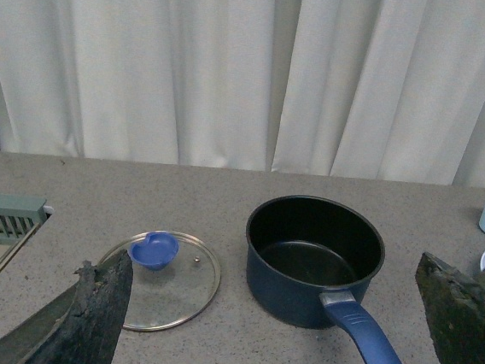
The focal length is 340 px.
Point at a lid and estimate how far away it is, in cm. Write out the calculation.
Location: (171, 292)
Edge pixels: (150, 232), (180, 323)
Size in the image = √((180 - 150)² + (323 - 232)²) = 96 px
True size ≈ 12.5 cm
Depth = focal length · true size / size in the image = 340 · 12.5 / 96 = 44.3 cm
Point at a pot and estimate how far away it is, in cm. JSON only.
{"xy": [315, 252], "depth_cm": 51.3}
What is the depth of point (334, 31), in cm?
56.5
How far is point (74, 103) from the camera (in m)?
0.676
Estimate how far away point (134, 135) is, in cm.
69.3
